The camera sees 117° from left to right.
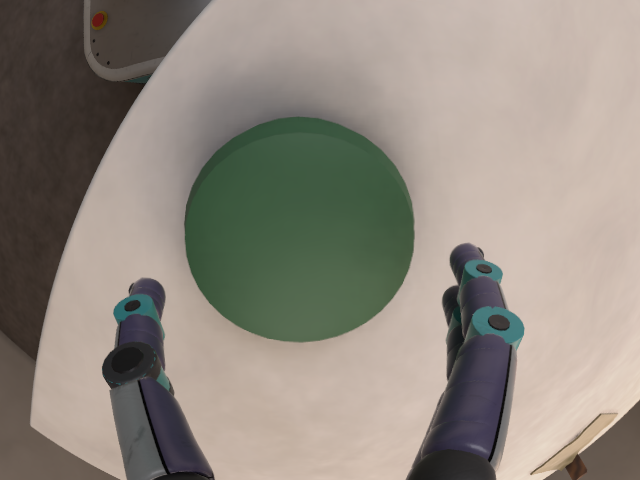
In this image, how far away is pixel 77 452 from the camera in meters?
0.280

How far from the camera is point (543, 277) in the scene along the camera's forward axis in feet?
0.641

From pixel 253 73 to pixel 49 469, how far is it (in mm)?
1910

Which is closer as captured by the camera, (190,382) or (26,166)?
(190,382)

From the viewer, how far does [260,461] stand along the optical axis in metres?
0.270

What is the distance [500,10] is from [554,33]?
4.4cm

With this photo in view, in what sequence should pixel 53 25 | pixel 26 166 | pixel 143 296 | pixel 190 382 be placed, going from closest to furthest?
pixel 143 296
pixel 190 382
pixel 53 25
pixel 26 166

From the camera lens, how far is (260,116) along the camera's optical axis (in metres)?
0.140

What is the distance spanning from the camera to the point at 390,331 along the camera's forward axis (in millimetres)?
201

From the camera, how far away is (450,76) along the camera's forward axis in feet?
0.447

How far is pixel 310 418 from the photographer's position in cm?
23.7

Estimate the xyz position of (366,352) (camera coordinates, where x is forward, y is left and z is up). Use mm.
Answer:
(207, -32, -78)

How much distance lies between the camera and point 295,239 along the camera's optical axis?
124 millimetres

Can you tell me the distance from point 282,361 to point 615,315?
0.359m

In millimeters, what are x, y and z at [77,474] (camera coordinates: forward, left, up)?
(927, 1234, -1193)

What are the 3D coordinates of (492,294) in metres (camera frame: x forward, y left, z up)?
(0.079, -0.049, -0.016)

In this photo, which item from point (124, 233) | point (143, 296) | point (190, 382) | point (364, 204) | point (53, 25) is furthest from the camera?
point (53, 25)

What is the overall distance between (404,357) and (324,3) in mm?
227

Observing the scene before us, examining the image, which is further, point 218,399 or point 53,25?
point 53,25

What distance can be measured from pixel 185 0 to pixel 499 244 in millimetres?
705

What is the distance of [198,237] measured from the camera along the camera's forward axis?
123mm

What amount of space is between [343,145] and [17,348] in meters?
2.128

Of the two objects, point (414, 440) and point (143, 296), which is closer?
point (143, 296)
